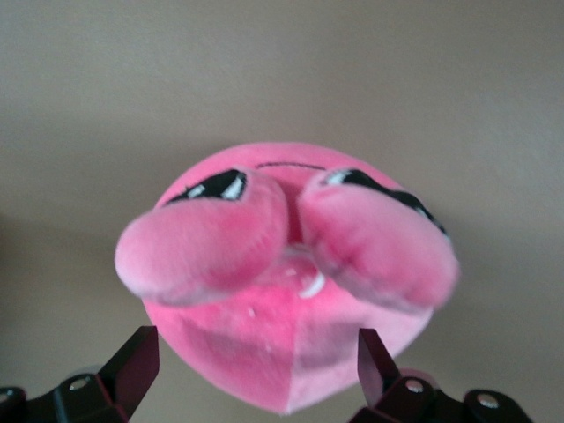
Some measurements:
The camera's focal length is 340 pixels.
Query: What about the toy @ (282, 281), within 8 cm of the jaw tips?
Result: yes
